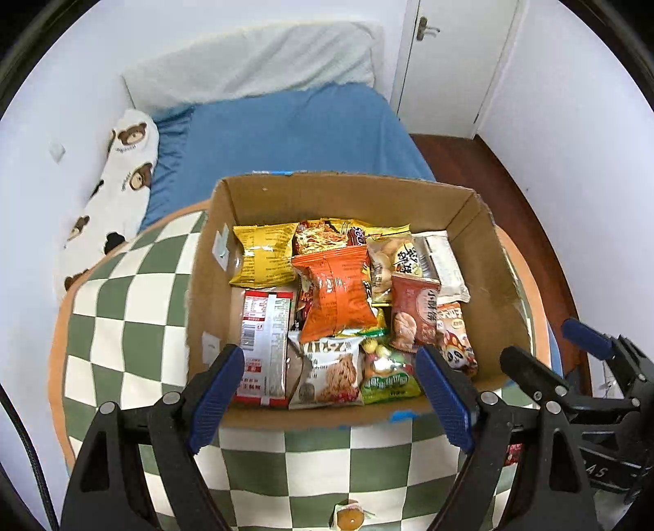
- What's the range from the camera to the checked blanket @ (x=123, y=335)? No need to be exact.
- The checked blanket @ (x=123, y=335) is at a depth of 26 cm.
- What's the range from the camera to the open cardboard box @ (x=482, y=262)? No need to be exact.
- The open cardboard box @ (x=482, y=262) is at a depth of 29 cm.
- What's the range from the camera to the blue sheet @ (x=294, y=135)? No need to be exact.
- The blue sheet @ (x=294, y=135) is at a depth of 96 cm.
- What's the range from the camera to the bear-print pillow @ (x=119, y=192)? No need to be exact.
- The bear-print pillow @ (x=119, y=192) is at a depth of 74 cm.
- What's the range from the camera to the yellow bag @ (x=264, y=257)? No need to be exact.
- The yellow bag @ (x=264, y=257) is at a depth of 28 cm.
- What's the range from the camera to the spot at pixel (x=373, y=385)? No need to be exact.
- The spot at pixel (x=373, y=385) is at a depth of 26 cm.
